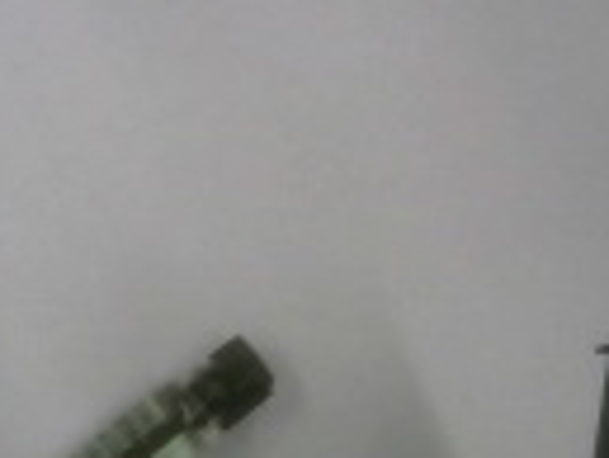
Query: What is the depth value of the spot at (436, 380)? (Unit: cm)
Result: 13.9 cm.
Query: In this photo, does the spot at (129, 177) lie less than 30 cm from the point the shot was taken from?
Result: Yes.
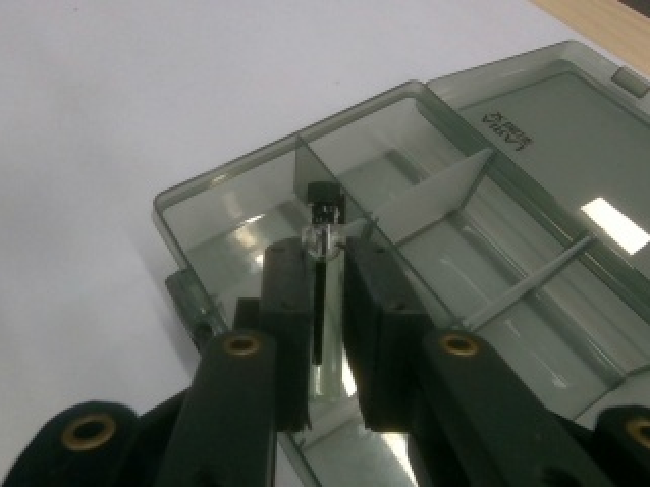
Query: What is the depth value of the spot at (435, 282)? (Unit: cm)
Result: 19.7 cm.
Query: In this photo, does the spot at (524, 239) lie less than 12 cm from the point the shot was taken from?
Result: No.
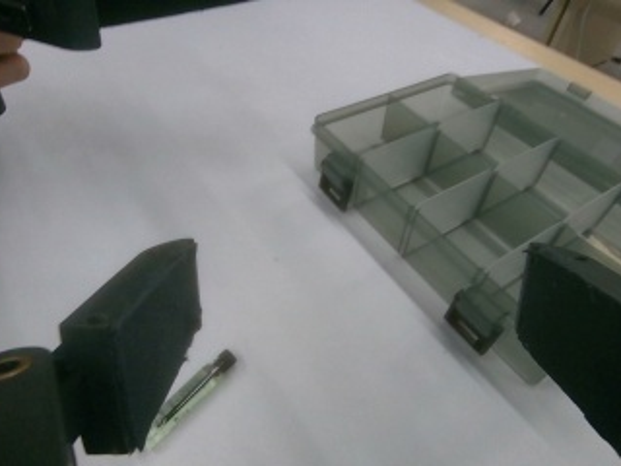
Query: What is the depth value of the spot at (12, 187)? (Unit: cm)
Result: 27.6 cm.
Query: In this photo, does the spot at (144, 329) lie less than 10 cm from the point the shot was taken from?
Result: Yes.
